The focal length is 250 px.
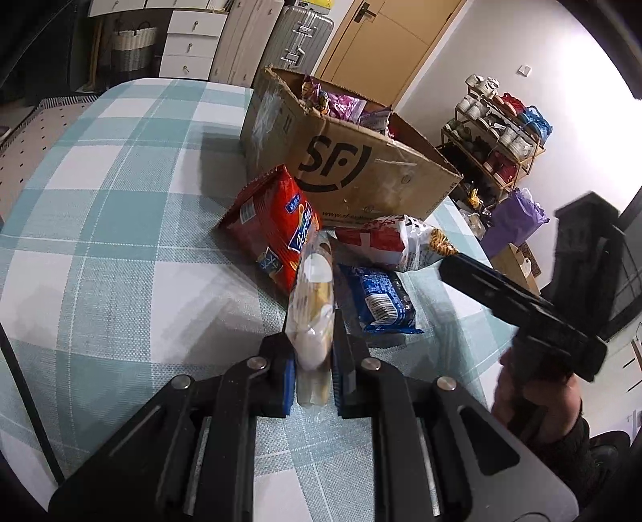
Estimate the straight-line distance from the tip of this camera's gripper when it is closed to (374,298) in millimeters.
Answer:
65

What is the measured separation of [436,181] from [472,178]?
1645 mm

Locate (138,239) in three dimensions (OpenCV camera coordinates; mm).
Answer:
(-133, -9, 153)

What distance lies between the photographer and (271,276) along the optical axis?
0.551 feet

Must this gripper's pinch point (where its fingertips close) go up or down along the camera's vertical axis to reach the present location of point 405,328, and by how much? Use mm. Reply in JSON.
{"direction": "down", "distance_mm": 25}

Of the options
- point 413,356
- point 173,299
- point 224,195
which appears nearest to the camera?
point 173,299

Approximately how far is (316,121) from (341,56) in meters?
2.25

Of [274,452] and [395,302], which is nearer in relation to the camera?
[274,452]

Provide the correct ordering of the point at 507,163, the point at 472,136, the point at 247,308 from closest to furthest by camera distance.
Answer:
the point at 247,308 → the point at 507,163 → the point at 472,136

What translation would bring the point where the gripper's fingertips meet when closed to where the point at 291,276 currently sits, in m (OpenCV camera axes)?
(-0.015, -0.019, 0.029)

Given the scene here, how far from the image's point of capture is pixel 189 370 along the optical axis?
121 mm

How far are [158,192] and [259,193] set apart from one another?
0.11 m

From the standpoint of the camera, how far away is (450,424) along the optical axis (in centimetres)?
4.6

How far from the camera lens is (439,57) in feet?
5.50

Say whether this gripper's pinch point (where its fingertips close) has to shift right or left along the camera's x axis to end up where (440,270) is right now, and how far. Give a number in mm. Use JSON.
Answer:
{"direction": "right", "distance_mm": 80}

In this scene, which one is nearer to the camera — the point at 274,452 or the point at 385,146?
the point at 274,452

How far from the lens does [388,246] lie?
0.611 feet

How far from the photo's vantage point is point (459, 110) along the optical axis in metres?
1.34

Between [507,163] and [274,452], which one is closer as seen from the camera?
[274,452]

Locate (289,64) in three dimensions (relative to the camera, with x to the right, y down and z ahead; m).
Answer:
(-0.158, -1.200, 1.242)

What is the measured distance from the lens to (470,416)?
0.160 ft

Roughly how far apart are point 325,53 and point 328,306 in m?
2.30

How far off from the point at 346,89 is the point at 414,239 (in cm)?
20.7

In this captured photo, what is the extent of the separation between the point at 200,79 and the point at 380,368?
1.76 m

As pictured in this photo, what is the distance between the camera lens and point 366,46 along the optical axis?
5.235ft

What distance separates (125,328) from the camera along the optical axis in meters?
0.12

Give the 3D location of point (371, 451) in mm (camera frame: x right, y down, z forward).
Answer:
(41, 141, 129)
